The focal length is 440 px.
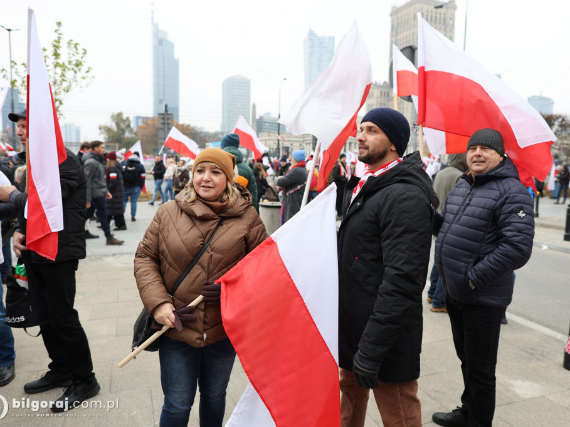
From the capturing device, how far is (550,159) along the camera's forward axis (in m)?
3.13

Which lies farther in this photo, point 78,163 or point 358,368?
point 78,163

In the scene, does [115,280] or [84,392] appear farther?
[115,280]

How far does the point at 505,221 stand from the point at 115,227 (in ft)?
35.0

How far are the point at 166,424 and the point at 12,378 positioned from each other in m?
2.03

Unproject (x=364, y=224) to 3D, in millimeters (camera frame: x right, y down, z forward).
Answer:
(405, 56, 2232)

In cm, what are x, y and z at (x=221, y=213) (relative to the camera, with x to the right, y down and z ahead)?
(-36, 0, 250)

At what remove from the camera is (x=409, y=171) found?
221cm

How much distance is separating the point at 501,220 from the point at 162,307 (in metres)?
2.11

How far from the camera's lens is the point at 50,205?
302 centimetres

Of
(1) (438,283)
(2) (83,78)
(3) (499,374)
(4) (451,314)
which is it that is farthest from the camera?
(2) (83,78)

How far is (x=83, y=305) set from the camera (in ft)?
18.3

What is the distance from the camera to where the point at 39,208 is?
9.81 ft

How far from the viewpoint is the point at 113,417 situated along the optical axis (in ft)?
10.5

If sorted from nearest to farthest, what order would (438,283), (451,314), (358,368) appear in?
(358,368)
(451,314)
(438,283)

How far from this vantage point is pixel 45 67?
3.17m

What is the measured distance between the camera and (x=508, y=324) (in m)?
5.14

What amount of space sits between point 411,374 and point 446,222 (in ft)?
3.98

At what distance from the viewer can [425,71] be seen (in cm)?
360

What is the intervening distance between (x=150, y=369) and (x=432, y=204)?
284 cm

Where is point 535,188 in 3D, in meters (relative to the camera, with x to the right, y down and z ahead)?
(2.61, -0.27, 4.50)

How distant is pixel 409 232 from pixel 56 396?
120 inches

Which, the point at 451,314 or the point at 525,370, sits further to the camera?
the point at 525,370
